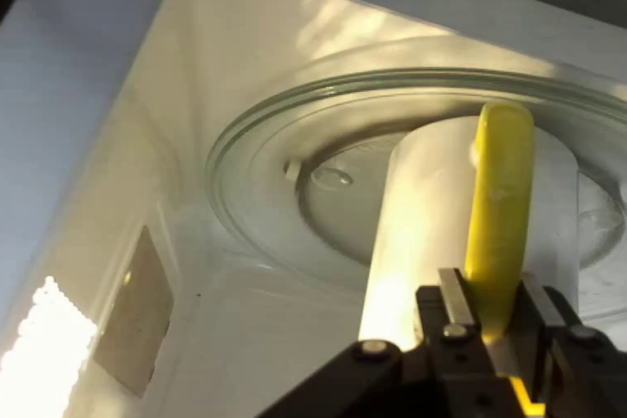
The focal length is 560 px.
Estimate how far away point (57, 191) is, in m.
0.140
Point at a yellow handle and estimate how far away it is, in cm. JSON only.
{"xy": [503, 183], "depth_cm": 15.6}
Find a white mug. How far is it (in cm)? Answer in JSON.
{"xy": [424, 215], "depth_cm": 19.4}
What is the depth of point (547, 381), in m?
0.133
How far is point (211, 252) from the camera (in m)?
0.378
